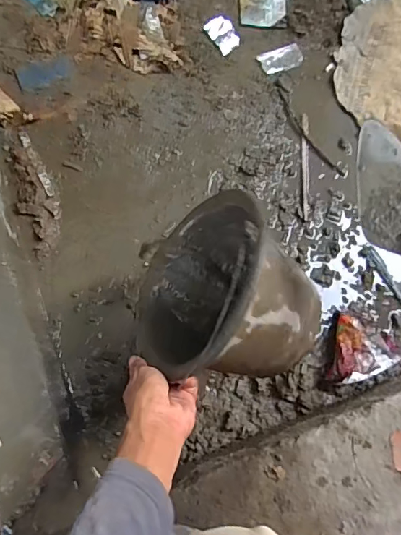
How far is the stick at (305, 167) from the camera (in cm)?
93.4
